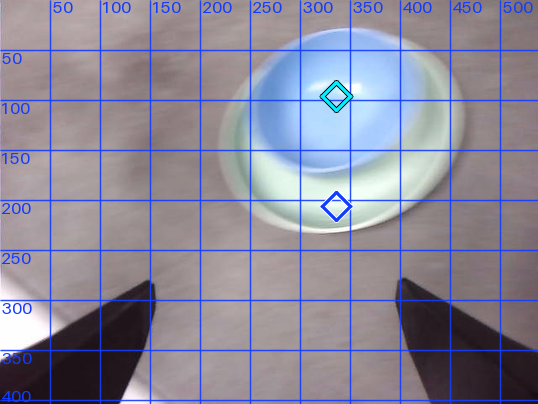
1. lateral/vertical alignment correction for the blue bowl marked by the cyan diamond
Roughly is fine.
59 mm to the right / 33 mm up
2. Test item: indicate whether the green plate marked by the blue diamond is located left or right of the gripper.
right
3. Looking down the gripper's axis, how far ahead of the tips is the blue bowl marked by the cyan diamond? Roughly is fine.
279 mm
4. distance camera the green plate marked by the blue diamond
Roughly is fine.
329 mm
